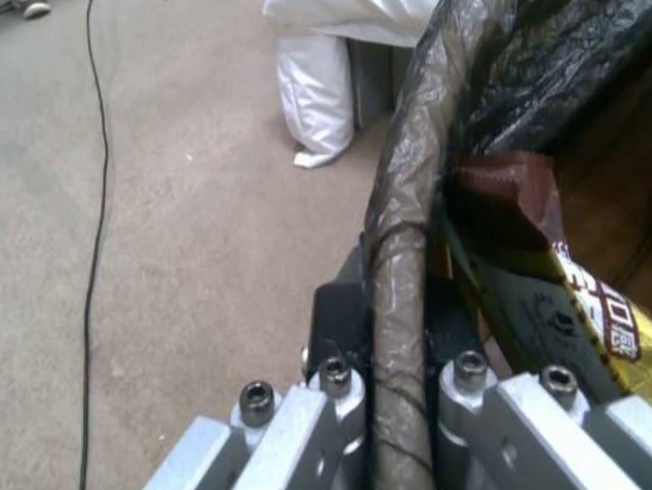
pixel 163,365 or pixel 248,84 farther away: Pixel 248,84.
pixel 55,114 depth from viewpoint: 111cm.
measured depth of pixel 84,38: 140cm.
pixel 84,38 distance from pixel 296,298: 118cm.
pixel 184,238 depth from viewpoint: 80cm.
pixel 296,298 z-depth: 69cm.
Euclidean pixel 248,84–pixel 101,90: 41cm.
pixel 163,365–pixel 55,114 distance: 77cm.
